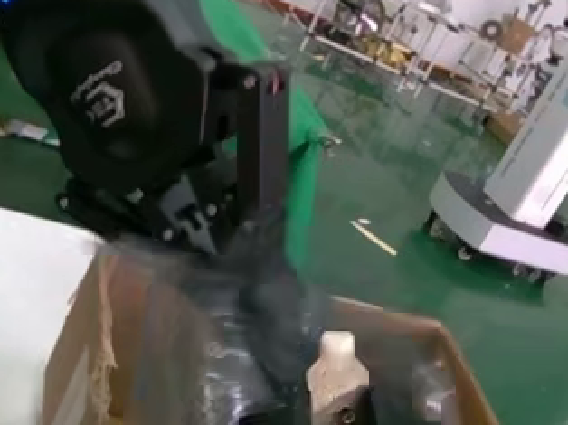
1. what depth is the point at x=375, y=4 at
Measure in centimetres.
609.7 cm
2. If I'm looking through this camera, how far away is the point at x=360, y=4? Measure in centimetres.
609.8 cm
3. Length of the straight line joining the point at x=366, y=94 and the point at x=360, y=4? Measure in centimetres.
109.3 cm
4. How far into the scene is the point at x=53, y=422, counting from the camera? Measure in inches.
19.9 in
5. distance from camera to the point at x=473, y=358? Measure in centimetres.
258.1 cm
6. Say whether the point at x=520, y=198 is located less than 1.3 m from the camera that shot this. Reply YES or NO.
NO
